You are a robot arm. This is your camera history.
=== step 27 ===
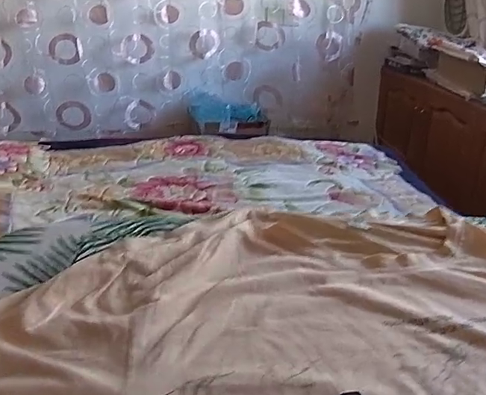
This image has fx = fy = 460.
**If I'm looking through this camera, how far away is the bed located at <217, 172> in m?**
1.27 metres or so.

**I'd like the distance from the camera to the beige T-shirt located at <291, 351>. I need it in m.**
The camera is 0.27 metres from the beige T-shirt located at <291, 351>.

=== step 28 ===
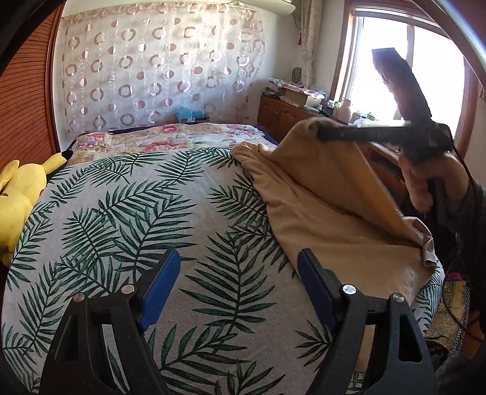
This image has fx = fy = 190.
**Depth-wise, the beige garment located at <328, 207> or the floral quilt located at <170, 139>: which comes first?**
The beige garment is closest.

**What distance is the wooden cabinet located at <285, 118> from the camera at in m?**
Somewhere near 1.70 metres.

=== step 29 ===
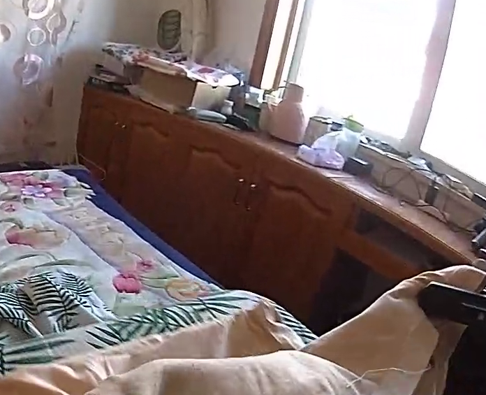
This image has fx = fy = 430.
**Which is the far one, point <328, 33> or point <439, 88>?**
Point <328, 33> is further.

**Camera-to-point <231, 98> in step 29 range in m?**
Approximately 1.80 metres.

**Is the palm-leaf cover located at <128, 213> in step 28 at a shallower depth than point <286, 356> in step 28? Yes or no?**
No

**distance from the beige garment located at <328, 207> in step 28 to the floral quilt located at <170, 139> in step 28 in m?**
It's about 1.03 metres.

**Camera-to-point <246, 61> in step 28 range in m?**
I'd estimate 1.59 metres.

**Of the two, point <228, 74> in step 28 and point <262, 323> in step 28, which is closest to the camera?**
Point <262, 323> in step 28 is nearer the lens.

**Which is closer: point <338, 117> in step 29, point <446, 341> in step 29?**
Point <446, 341> in step 29, it seems.

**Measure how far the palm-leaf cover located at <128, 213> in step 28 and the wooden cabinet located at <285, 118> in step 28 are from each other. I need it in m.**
It's about 1.83 metres.

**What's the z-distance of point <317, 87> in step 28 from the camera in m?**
Around 1.62 metres.

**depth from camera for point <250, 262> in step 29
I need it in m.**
1.50 metres.

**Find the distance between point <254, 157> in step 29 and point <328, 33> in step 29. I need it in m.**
I get 0.76 metres.

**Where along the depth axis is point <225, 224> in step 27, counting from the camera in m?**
That's 0.39 metres.

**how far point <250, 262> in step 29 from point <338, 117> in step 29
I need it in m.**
0.66 metres or so.

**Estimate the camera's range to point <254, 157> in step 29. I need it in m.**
It's about 1.47 metres away.

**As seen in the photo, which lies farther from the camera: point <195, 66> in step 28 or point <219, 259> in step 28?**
point <195, 66> in step 28

